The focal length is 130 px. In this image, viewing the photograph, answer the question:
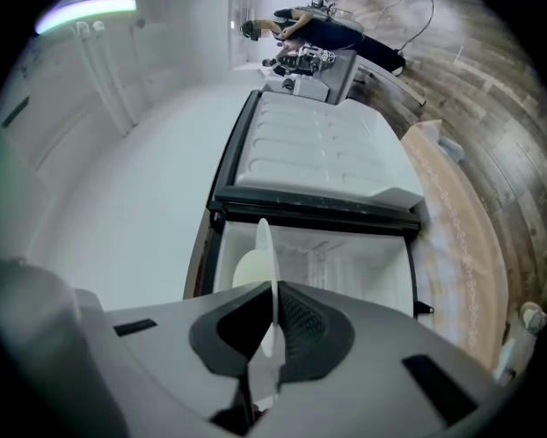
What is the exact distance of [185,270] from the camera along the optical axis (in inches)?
17.12

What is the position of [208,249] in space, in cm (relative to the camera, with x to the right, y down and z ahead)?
(-10.6, 5.0, 20.2)

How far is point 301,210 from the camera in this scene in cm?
20.1

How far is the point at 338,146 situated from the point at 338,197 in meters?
0.155

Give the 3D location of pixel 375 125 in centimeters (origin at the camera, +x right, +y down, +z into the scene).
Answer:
(32.6, -30.1, 31.0)

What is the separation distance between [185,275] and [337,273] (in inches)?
21.22

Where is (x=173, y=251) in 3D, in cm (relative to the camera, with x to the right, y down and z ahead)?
(-40.5, 13.5, 45.8)

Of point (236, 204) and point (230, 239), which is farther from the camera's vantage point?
point (230, 239)

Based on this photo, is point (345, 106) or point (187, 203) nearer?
point (345, 106)

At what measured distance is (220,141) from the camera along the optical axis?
2.604 feet

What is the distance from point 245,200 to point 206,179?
0.571 m

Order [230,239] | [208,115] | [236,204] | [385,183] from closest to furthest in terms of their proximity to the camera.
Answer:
[236,204] → [230,239] → [385,183] → [208,115]

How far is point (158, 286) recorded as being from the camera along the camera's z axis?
15.29 inches

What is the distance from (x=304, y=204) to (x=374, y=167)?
9.47 inches

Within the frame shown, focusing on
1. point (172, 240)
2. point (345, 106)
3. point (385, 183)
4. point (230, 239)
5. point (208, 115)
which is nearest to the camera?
point (230, 239)

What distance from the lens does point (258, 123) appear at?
260mm

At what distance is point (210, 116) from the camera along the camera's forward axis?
0.964 meters

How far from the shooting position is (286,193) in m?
0.194

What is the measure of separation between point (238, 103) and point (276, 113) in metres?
1.369

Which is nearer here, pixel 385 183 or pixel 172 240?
pixel 385 183

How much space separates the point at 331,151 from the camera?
0.262m

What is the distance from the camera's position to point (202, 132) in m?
0.835

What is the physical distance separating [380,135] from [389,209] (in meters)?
0.275
